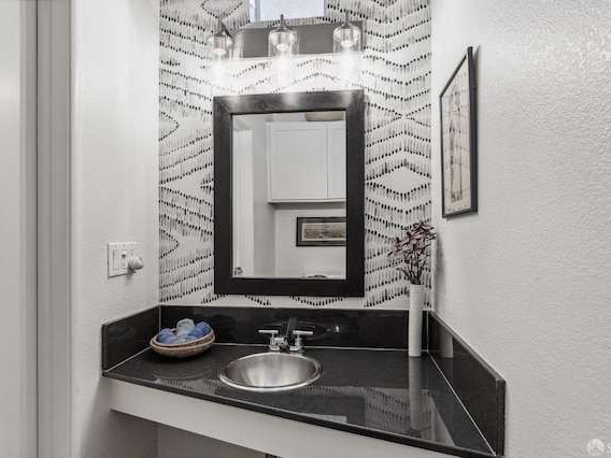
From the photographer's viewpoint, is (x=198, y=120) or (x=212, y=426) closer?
(x=212, y=426)

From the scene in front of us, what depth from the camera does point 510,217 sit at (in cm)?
68

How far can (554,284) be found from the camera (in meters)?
0.53

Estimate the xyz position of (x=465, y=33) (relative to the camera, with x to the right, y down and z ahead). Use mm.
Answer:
(442, -539, 960)

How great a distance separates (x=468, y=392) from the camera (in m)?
0.88

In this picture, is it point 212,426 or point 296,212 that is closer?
point 212,426

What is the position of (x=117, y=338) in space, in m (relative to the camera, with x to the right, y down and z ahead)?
(-0.67, 0.39, 1.28)

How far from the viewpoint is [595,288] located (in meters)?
0.44

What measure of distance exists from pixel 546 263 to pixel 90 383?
1.33m

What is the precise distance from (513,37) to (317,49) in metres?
0.98

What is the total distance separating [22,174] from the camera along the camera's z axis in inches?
42.0

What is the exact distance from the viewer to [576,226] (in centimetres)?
48

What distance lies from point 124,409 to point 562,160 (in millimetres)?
1452

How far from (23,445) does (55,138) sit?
0.92 m

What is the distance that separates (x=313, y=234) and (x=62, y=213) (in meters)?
0.87

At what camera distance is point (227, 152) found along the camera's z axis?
155cm

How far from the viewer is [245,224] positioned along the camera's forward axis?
1.54 meters

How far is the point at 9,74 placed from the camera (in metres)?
1.03

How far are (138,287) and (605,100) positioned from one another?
151cm

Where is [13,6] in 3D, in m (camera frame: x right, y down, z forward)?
(-0.85, -0.65, 1.05)
